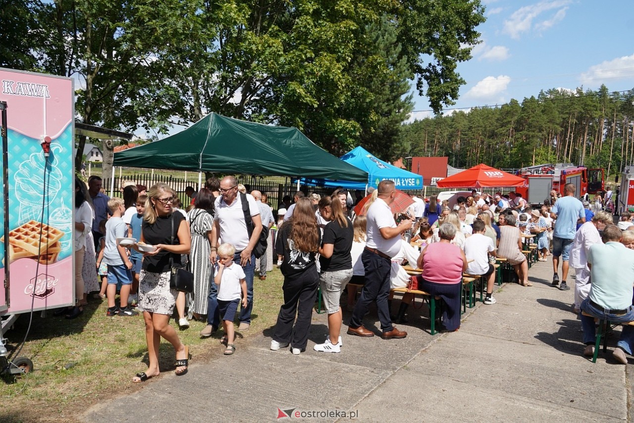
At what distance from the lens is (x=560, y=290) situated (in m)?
9.44

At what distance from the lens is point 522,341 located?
20.0ft

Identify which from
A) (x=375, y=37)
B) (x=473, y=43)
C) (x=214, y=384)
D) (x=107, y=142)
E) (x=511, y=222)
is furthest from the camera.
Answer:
(x=473, y=43)

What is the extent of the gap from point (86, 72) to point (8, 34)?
2.47 m

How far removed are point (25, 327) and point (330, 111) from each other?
14.4m

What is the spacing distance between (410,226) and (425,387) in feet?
5.80

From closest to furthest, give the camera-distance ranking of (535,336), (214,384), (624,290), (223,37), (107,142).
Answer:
(214,384), (624,290), (535,336), (107,142), (223,37)

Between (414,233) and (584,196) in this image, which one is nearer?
(414,233)

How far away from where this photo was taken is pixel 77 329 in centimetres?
582

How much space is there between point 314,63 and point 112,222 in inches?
469

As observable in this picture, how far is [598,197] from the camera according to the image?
2264 cm

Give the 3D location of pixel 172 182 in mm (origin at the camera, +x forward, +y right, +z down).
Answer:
(18219, -5388, -1078)

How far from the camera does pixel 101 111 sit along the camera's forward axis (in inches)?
650

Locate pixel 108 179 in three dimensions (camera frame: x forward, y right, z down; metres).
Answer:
(17.62, -7.51, -1.15)

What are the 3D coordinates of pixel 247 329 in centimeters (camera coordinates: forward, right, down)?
(608, -86, 147)

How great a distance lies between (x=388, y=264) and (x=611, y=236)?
97.3 inches

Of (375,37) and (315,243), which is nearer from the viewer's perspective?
(315,243)

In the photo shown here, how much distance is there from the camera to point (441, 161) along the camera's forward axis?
5591 cm

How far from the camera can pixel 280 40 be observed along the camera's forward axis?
16.7 m

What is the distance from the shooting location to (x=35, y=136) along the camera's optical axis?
4871 millimetres

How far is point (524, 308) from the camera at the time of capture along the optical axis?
25.9ft

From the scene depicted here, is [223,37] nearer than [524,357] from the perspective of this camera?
No

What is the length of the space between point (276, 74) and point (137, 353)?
1300 cm
